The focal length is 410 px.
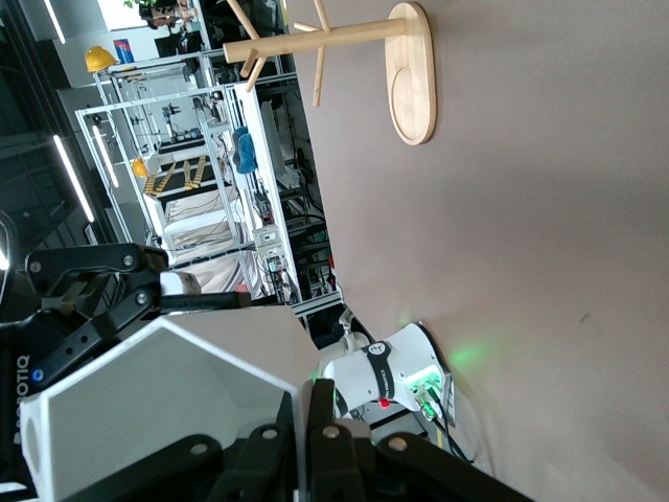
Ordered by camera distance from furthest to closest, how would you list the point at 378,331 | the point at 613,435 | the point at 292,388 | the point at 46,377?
the point at 378,331, the point at 613,435, the point at 46,377, the point at 292,388

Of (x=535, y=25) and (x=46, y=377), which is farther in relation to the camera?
(x=535, y=25)

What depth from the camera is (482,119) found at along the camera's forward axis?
55.4 centimetres

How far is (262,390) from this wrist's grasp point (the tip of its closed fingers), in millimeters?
37

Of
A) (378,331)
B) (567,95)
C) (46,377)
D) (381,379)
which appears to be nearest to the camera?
(46,377)

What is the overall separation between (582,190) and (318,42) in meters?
0.438

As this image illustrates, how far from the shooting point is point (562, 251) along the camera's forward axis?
48.4cm

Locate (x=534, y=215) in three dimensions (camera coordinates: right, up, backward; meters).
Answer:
(0.251, 0.047, -0.512)

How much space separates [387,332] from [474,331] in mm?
486

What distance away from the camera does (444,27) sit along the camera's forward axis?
57.3 centimetres

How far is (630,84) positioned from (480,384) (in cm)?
56.8

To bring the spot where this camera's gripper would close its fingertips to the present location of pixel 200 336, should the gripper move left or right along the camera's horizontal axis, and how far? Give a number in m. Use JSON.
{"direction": "left", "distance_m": 0.038}

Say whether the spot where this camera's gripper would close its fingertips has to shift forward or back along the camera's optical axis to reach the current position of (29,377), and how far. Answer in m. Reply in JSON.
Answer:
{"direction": "forward", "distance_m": 0.053}

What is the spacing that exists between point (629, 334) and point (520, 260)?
16.4 cm

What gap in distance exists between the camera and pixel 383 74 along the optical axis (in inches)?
31.00

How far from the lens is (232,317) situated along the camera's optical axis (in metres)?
0.169

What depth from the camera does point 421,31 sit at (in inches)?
24.09

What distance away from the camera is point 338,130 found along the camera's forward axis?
112.3 centimetres

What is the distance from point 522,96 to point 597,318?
0.273 m

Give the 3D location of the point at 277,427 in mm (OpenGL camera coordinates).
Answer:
(-18, -52, -120)

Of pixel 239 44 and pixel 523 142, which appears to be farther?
pixel 239 44

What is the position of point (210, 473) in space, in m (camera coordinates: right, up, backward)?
(-0.033, -0.058, -0.106)

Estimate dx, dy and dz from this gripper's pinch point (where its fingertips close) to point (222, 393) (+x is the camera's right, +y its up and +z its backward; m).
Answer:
(-0.041, -0.004, -0.019)

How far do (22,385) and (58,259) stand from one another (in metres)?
0.069

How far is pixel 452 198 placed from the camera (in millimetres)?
682

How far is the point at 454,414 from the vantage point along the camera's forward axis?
2.995ft

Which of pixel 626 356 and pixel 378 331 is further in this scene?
pixel 378 331
